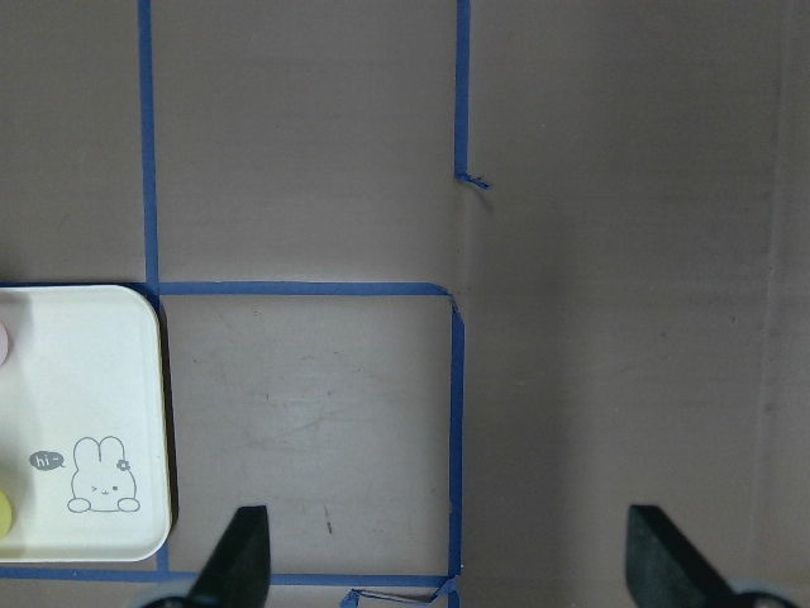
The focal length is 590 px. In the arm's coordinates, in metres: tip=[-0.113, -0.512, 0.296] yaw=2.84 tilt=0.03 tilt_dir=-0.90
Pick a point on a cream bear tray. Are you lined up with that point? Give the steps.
Cream bear tray: at (82, 423)
Where the gripper would land: (434, 345)
Error right in the picture ≈ -0.285 m
Error up in the picture ≈ -0.061 m
Picture right, in the arm's axes = (cos(yaw), sin(yaw)) = (cos(2.84), sin(2.84)) = (-0.955, 0.297)
Picture up, in the arm's axes = (-sin(yaw), cos(yaw)) = (-0.297, -0.955)
Move = error right * picture right + error up * picture up = -0.285 * (-0.955, 0.297) + (-0.061) * (-0.297, -0.955) = (0.290, -0.026) m
Target = tip + move = (-0.113, -0.512) + (0.290, -0.026) = (0.177, -0.538) m
Length of the move = sqrt(0.290^2 + (-0.026)^2) = 0.291 m
Lined up (within 0.02 m)? 0.291 >= 0.02, so no
